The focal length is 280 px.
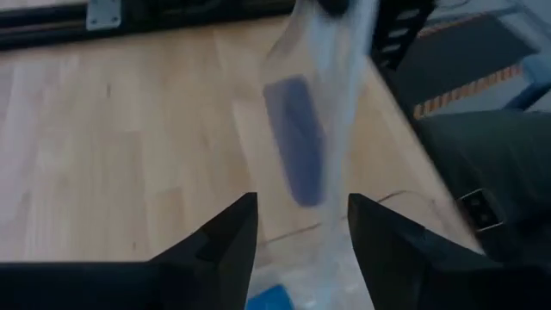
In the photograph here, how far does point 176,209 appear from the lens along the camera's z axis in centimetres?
33.6

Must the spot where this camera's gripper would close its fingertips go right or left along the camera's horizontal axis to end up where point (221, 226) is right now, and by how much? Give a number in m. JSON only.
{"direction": "left", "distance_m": 0.025}

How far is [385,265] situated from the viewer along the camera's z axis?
2.97 inches

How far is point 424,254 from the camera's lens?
0.061 m

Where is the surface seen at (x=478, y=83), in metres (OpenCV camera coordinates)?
(1.057, -0.387, 1.452)

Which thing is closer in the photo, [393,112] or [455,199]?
[455,199]

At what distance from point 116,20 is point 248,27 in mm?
215

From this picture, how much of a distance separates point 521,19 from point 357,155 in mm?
2176

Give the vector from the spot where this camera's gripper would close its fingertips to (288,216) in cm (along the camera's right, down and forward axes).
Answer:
(0.4, 5.3, 23.3)

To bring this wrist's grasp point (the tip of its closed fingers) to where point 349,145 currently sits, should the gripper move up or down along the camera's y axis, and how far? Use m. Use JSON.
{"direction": "up", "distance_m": 0.035}

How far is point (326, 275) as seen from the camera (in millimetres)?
314

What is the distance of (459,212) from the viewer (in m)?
0.357

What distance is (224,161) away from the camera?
37.1cm

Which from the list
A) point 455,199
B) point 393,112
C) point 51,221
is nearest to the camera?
point 51,221

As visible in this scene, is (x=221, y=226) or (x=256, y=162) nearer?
(x=221, y=226)

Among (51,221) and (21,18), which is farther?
(21,18)

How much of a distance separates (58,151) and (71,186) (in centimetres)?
5.7

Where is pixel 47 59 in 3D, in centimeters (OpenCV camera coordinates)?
(-35.8, -15.2, 43.0)

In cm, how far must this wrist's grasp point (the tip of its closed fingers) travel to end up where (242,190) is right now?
25.0

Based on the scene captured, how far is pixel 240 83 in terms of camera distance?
1.425ft

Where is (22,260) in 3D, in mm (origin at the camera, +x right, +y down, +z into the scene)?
(-276, 111, 299)

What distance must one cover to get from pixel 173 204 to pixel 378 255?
11.96 inches

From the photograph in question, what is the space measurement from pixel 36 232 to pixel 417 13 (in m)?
0.737

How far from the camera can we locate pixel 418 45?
5.131 ft

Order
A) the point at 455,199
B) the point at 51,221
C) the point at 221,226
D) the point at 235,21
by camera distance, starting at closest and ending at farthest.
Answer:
the point at 221,226, the point at 51,221, the point at 455,199, the point at 235,21

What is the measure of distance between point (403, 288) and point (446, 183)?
36.7 cm

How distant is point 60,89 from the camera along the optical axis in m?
0.407
